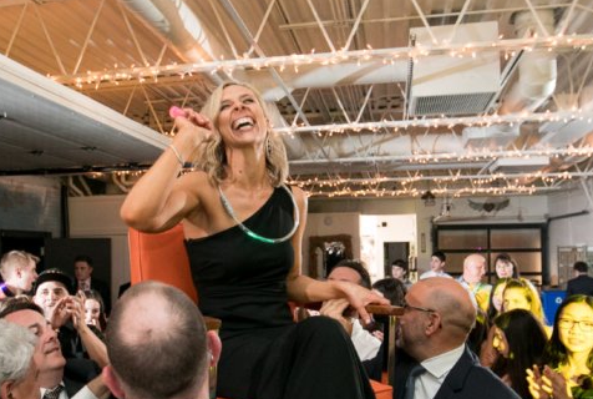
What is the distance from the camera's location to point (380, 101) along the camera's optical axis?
38.6 feet

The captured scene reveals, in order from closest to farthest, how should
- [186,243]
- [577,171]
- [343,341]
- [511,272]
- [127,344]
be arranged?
[127,344] → [343,341] → [186,243] → [511,272] → [577,171]

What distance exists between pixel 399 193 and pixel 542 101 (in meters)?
11.1

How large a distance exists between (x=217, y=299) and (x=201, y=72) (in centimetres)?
527

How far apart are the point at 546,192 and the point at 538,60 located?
47.3 ft

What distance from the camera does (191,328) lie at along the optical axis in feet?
3.96

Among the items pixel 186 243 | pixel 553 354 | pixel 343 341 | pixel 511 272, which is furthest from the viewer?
pixel 511 272

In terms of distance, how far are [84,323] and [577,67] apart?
9510 mm

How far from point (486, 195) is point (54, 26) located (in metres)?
14.2

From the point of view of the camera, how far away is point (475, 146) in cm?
1114

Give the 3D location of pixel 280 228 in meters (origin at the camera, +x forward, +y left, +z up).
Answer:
(1.87, 0.05, -0.08)

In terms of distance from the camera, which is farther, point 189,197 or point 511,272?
point 511,272

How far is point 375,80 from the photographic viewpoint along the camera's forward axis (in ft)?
24.3

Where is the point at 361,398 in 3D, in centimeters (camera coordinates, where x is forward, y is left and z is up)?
(151, -15, -46)

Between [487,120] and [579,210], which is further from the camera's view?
[579,210]

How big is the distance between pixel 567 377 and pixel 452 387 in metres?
1.33

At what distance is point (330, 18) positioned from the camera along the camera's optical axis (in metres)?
7.31

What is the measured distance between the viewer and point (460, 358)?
197 cm

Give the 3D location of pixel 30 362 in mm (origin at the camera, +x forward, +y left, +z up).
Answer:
(1648, 681, -417)

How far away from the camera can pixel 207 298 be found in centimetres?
178

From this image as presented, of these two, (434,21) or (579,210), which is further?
(579,210)

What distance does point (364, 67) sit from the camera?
7212mm

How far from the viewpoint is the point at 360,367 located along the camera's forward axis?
156 centimetres
